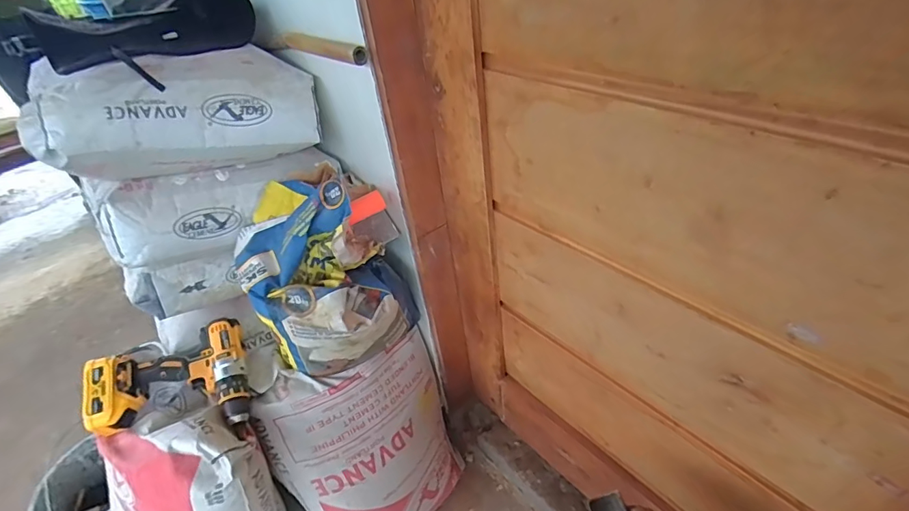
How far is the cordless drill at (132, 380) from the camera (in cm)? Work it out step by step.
Endpoints: (81, 383), (247, 371)
Actual size ≈ 28.0 cm
Apparent size = √((247 - 81)² + (383 - 371)²) = 166 px
Focal length ≈ 450 px
Distance = focal length · actual size / apparent size = 450 · 28.0 / 166 = 75.9 cm
